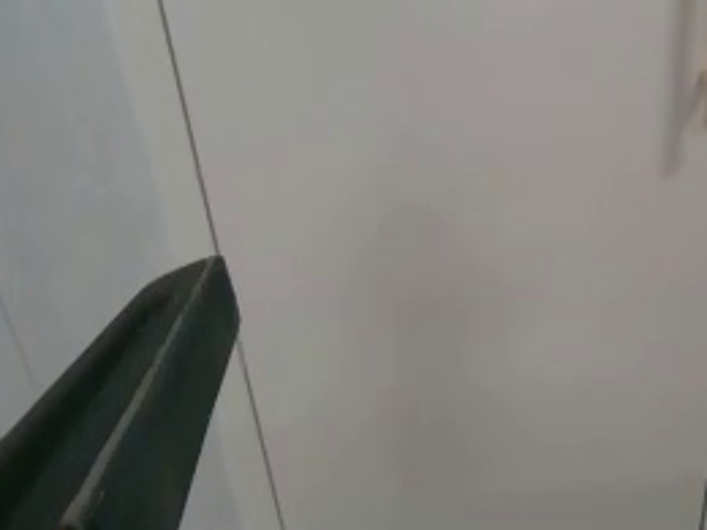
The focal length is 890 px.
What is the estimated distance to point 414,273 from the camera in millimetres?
656

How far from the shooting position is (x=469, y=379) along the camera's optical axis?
69.9 centimetres

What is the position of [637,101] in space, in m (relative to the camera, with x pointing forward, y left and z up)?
(0.564, -0.185, 0.107)

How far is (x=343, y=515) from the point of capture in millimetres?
796

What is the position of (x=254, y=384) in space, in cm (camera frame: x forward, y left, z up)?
(73.1, 7.9, -9.8)

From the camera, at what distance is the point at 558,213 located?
61.3 centimetres

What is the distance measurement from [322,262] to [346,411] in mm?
142

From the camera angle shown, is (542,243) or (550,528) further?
(550,528)

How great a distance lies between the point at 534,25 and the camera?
1.808 feet

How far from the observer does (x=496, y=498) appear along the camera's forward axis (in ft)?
2.51

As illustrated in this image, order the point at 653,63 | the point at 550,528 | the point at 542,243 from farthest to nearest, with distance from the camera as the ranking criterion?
the point at 550,528 → the point at 542,243 → the point at 653,63

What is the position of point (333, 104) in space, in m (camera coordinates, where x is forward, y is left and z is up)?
(0.599, 0.012, 0.105)

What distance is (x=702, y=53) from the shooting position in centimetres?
54.2

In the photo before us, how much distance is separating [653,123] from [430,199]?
16.2 cm

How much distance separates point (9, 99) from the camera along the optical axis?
510 millimetres

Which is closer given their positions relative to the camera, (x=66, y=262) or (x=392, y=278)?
(x=66, y=262)

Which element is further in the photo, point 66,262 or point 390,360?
point 390,360

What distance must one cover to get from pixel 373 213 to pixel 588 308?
0.579 feet

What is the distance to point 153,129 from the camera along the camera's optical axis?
631 millimetres

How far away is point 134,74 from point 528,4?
0.26 meters

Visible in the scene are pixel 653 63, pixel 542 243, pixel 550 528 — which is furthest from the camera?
pixel 550 528

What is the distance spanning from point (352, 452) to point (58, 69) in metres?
0.38

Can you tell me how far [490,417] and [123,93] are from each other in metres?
0.37
